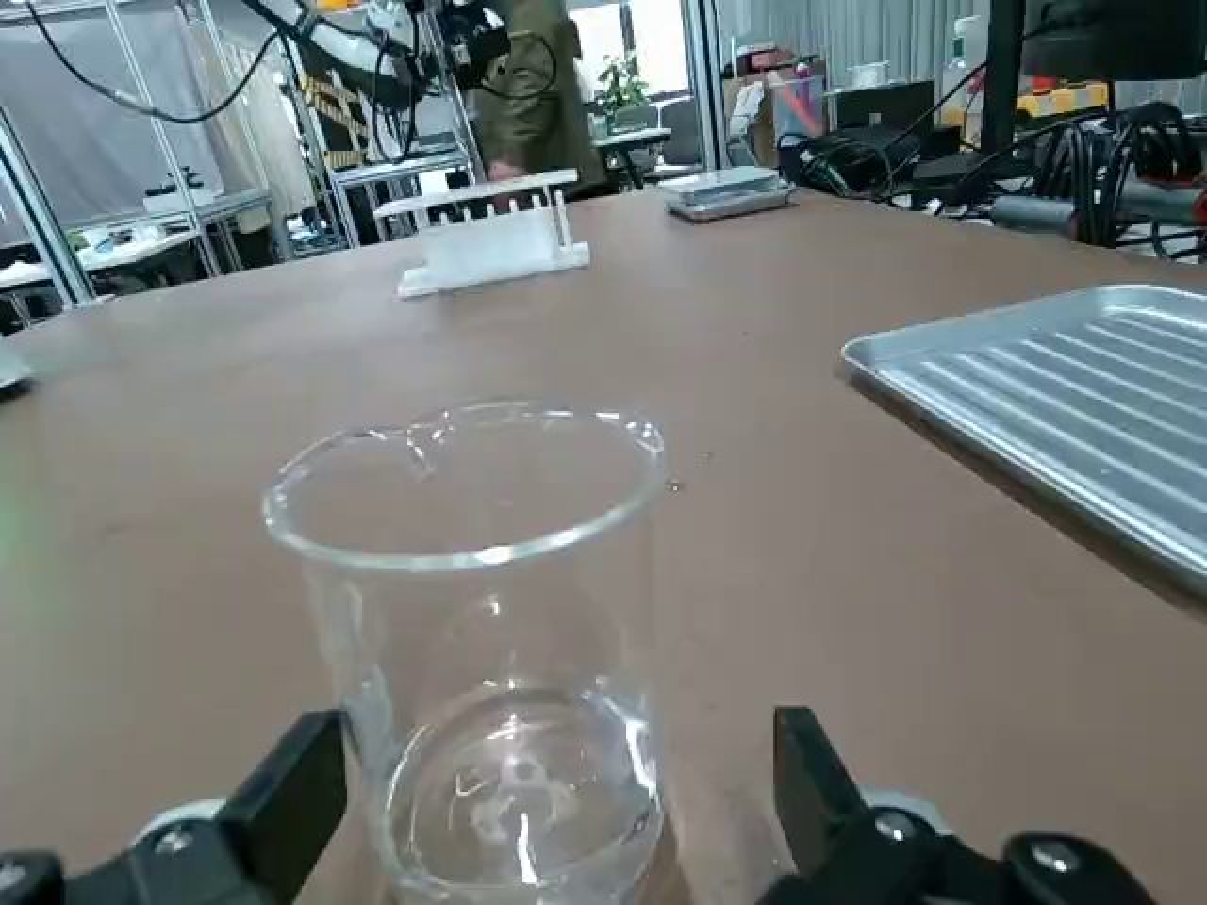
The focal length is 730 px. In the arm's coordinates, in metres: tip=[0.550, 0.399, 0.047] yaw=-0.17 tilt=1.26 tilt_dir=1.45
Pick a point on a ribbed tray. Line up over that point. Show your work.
Ribbed tray: pixel (1079, 387)
Where the gripper would land: (594, 830)
Error right in the image ≈ 0.232 m
Error up in the image ≈ 0.209 m
Image right, in the arm's axes = (cos(yaw), sin(yaw)) = (cos(-0.17), sin(-0.17)) = (0.986, -0.169)
Image up, in the arm's axes = (-sin(yaw), cos(yaw)) = (0.169, 0.986)
Move = error right * image right + error up * image up = 0.232 * (0.986, -0.169) + 0.209 * (0.169, 0.986) = (0.264, 0.167) m
New position = tip + move = (0.550, 0.399) + (0.264, 0.167) = (0.814, 0.566) m
Distance to move = sqrt(0.264^2 + 0.167^2) = 0.312 m
Lined up before the move (within 0.02 m)? 0.312 >= 0.02, so no
